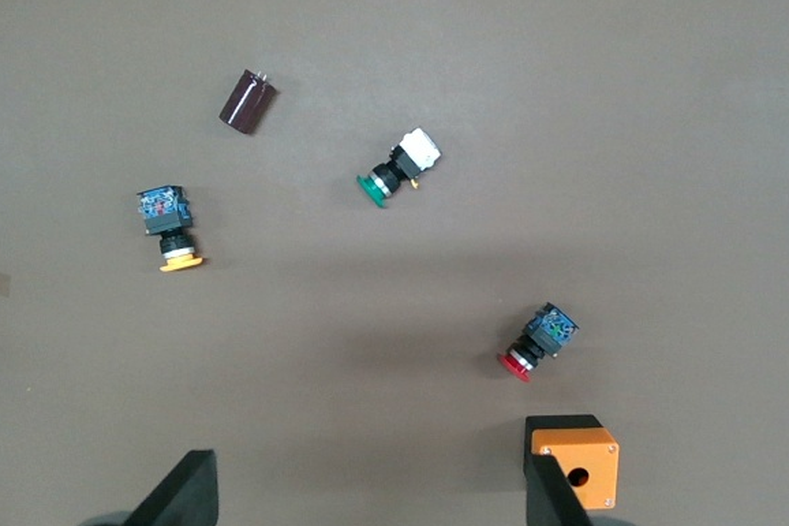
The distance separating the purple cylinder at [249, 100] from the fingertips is 40.3 centimetres.
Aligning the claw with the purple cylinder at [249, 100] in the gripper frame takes 13.3 centimetres to the left and 17.8 centimetres up.
